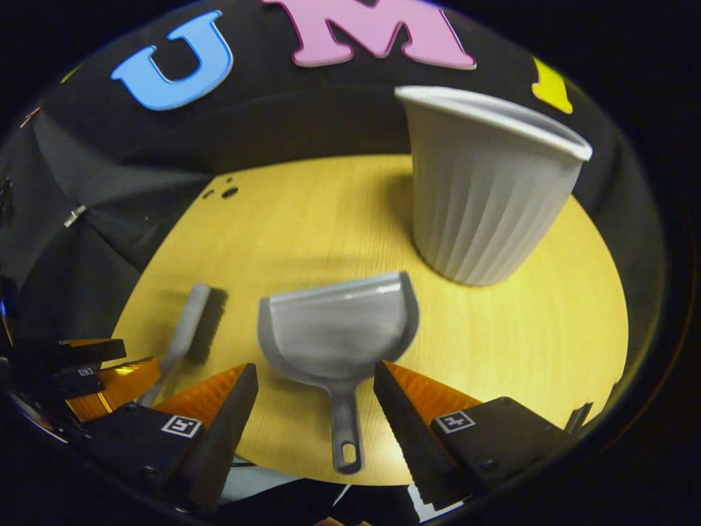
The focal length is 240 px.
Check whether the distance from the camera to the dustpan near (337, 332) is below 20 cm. No.
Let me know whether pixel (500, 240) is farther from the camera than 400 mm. No.
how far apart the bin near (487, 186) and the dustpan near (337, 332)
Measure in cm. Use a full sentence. The straight-line distance between the bin near (487, 186) and the dustpan near (337, 332) is 23.9 cm.
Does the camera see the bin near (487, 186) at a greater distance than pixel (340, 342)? No.
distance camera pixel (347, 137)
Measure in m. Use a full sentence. Pixel (347, 137) appears at a camera distance of 0.498 m.
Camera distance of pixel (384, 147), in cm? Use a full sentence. Pixel (384, 147) appears at a camera distance of 52.2 cm.
